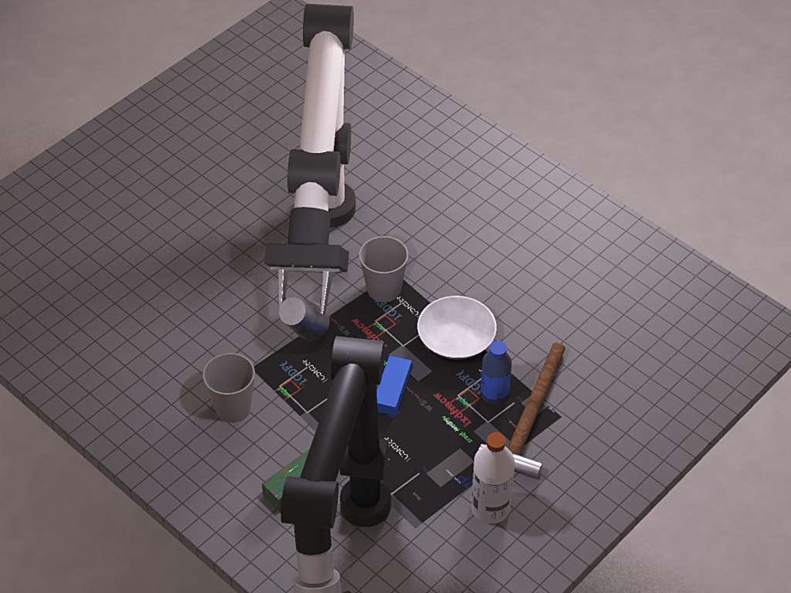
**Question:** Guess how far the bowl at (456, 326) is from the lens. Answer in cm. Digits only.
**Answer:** 302

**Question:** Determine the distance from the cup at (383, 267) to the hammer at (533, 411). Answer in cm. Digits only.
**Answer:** 43

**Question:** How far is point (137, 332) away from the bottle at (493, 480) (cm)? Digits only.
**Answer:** 77

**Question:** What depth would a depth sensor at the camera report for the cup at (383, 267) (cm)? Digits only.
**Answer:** 309

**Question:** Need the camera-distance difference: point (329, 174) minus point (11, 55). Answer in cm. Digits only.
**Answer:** -177

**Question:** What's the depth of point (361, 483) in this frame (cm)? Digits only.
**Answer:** 268

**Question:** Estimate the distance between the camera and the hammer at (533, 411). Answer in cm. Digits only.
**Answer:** 288

